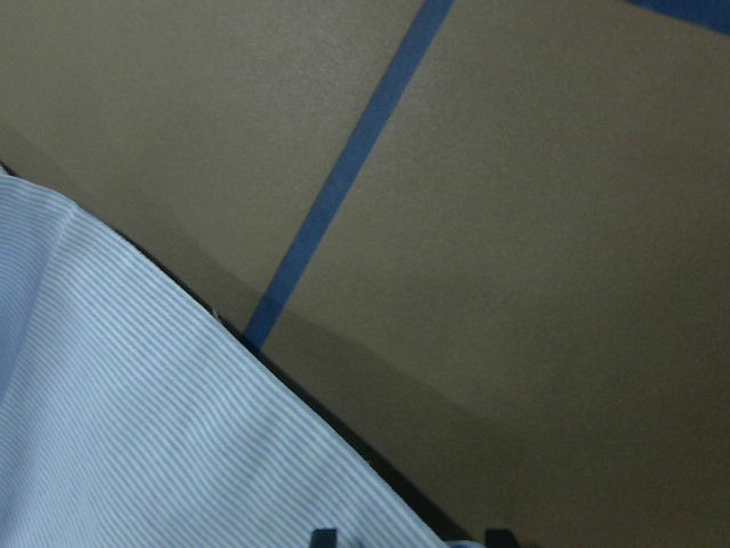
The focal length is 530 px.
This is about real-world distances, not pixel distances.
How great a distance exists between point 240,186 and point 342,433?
0.104 metres

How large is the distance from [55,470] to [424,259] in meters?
0.182

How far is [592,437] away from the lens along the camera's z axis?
154mm

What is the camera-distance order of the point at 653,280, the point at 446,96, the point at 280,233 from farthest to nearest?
the point at 280,233, the point at 446,96, the point at 653,280

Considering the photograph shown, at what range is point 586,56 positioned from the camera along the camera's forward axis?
0.164 metres

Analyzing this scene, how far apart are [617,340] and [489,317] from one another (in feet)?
0.122

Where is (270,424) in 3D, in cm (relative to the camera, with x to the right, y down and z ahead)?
(-3.3, 5.3, 18.4)

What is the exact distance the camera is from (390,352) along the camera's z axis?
18.0 centimetres

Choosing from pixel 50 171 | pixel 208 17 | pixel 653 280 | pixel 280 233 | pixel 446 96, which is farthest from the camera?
pixel 50 171

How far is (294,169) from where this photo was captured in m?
0.202

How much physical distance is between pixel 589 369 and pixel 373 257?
0.078 m

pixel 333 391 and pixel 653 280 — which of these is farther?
pixel 333 391

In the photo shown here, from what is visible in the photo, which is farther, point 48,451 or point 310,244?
point 48,451

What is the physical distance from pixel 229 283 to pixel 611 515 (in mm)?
152

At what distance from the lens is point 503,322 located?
167 millimetres

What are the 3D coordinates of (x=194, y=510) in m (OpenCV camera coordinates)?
(-0.061, 0.085, 0.188)

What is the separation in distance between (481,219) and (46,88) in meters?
0.230

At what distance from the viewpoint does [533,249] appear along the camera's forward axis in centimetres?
16.5

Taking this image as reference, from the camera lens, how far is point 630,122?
0.516ft

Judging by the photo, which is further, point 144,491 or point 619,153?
point 144,491

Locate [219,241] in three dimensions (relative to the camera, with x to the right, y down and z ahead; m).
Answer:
(-0.059, -0.012, 0.213)

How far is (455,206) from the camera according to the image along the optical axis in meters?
0.176

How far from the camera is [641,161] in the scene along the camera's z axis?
15.5 cm
